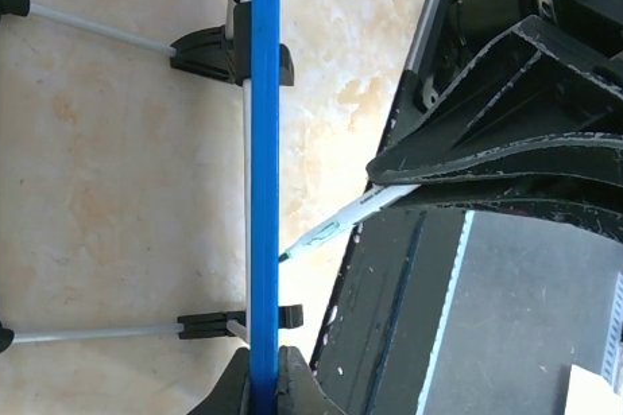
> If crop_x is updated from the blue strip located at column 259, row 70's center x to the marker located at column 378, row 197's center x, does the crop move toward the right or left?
right
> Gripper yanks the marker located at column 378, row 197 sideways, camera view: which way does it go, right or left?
left
